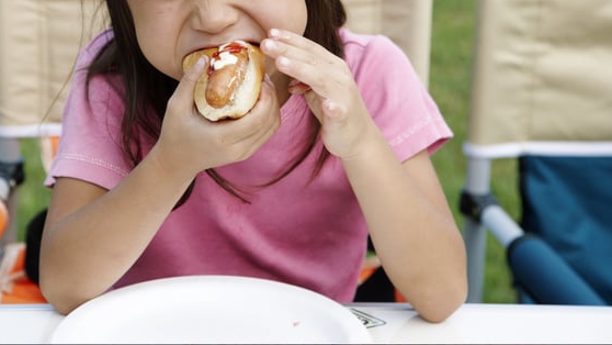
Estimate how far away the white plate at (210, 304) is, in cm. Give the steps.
Edge pixels: (53, 330), (367, 328)
Actual size ≈ 20.1 cm
Size in pixels = √((367 - 53)² + (330 - 328)²) = 314 px
Focal length ≈ 2260 px
Distance = focal length × actual size / size in pixels = 2260 × 20.1 / 314 = 144.7 cm
